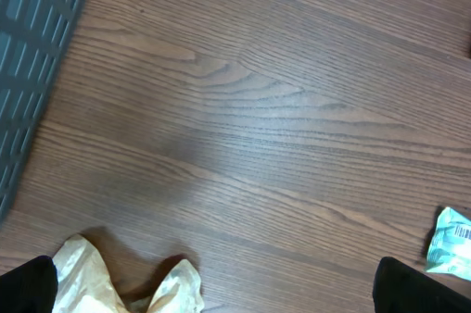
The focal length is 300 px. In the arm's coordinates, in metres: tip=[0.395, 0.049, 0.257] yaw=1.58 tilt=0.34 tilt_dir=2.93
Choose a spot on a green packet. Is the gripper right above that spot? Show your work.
Green packet: pixel (467, 249)
Going straight down, the gripper lands at: (193, 168)
Error right in the image ≈ 0.348 m
Error up in the image ≈ -0.101 m
Image right, in the arm's axes = (cos(yaw), sin(yaw)) = (cos(1.58), sin(1.58)) = (-0.009, 1.000)
Image up, in the arm's axes = (-sin(yaw), cos(yaw)) = (-1.000, -0.009)
Move = error right · image right + error up · image up = 0.348 · (-0.009, 1.000) + (-0.101) · (-1.000, -0.009) = (0.098, 0.349) m
New position = tip + move = (0.395, 0.049) + (0.098, 0.349) = (0.493, 0.398) m
Length of the move = √(0.098² + 0.349²) = 0.362 m
Lined up (within 0.02 m)? 0.362 ≥ 0.02, so no
